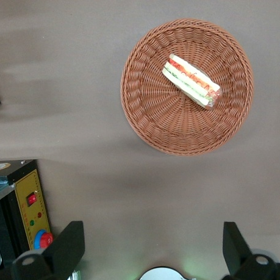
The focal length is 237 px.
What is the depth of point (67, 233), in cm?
12.9
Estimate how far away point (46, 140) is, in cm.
59.5
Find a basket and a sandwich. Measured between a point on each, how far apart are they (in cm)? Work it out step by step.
Basket: at (160, 122), depth ≈ 58.2 cm
Sandwich: at (191, 81), depth ≈ 47.5 cm
Difference in the image plane ≈ 9.8 cm
Depth difference = 58.2 - 47.5 = 10.7 cm
Straight-line distance = √(difference in the image plane² + depth difference²) = √(9.8² + 10.7²) = 14.5 cm
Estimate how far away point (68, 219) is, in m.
0.66
